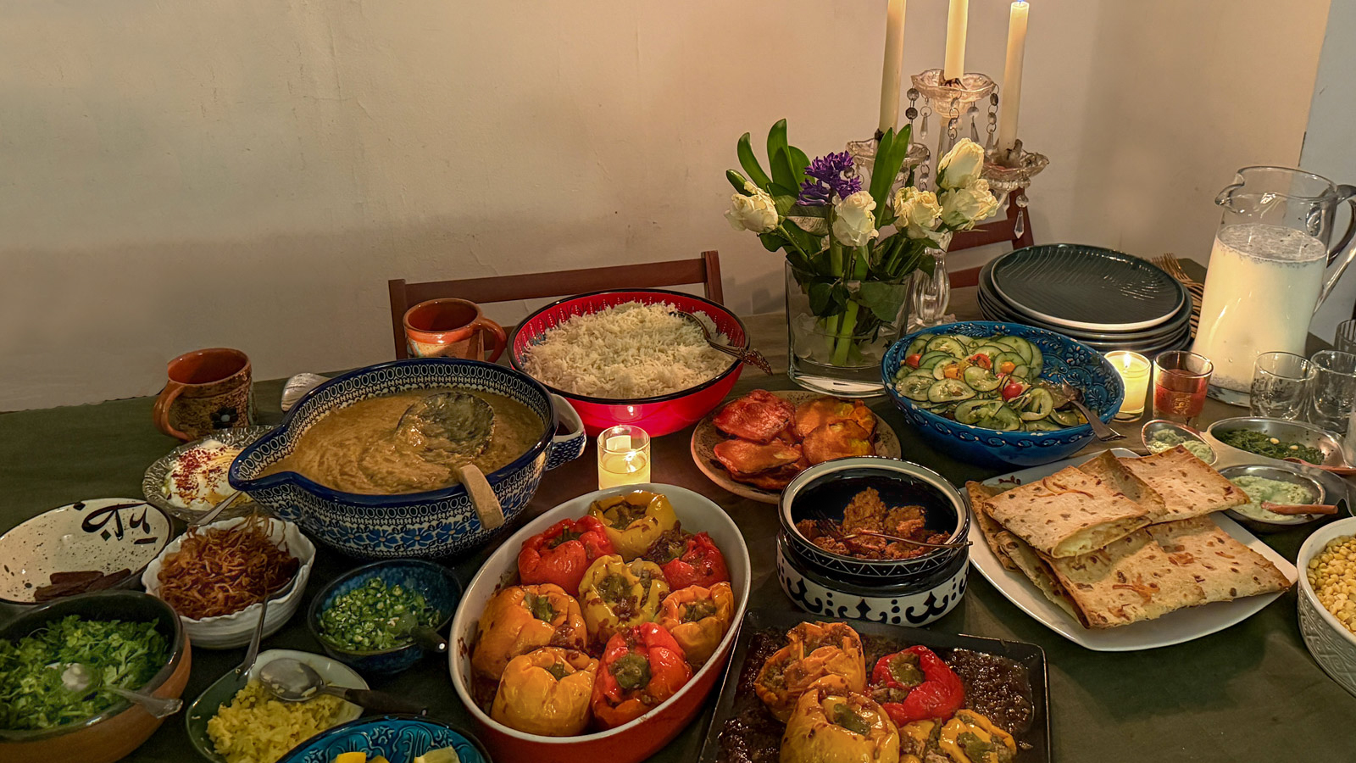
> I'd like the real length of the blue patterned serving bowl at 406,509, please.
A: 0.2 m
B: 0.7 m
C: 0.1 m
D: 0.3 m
D
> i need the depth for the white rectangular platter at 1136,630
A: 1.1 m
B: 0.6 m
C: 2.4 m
A
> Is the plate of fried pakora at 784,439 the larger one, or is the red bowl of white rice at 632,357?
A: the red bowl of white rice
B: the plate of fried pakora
A
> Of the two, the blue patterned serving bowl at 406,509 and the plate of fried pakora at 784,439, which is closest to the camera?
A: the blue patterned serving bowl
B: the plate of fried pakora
A
